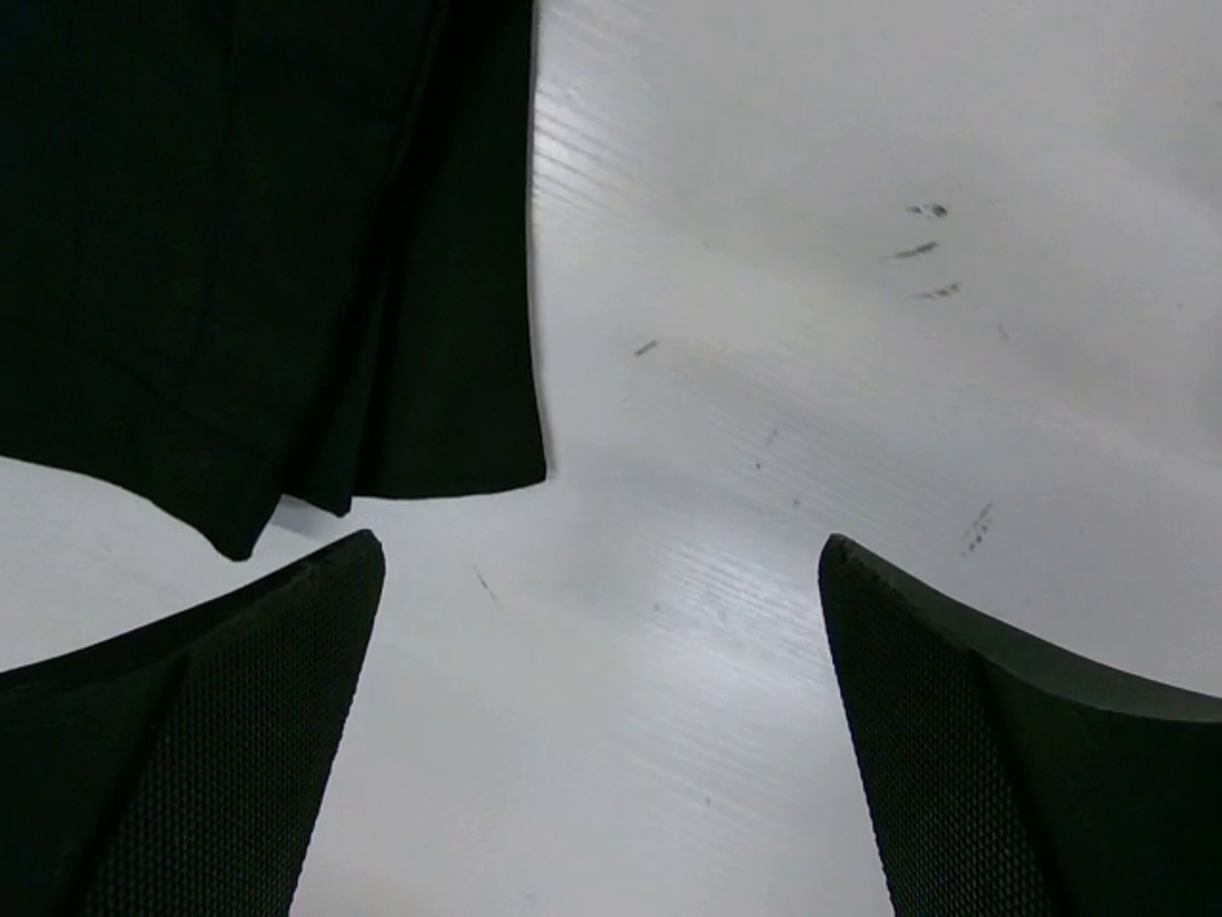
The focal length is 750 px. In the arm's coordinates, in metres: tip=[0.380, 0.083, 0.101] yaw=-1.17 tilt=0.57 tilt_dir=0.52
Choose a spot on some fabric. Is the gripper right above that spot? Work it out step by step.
Fabric: pixel (264, 199)
Where the gripper would land: (633, 431)
Offset right in the image ~ -0.101 m
Offset up in the image ~ 0.069 m
Image right, in the arm's axes = (cos(yaw), sin(yaw)) = (cos(-1.17), sin(-1.17)) = (0.390, -0.921)
Image up, in the arm's axes = (-sin(yaw), cos(yaw)) = (0.921, 0.390)
Move = offset right * image right + offset up * image up = -0.101 * (0.390, -0.921) + 0.069 * (0.921, 0.390) = (0.024, 0.120) m
New position = tip + move = (0.380, 0.083) + (0.024, 0.120) = (0.404, 0.203) m
Distance to move = sqrt(0.024**2 + 0.120**2) = 0.122 m
Lined up (within 0.02 m)? 0.122 >= 0.02, so no
